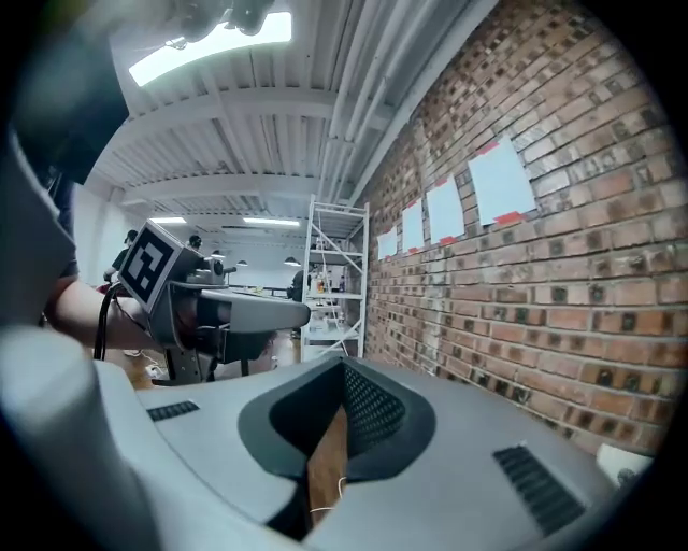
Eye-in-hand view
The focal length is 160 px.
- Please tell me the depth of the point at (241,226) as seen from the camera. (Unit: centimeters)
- 385.7cm
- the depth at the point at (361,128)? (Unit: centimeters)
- 120.6cm
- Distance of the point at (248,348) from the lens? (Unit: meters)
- 0.156m
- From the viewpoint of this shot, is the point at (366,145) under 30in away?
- No
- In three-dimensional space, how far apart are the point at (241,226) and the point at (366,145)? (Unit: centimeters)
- 375.7cm
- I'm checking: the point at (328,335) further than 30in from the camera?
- Yes
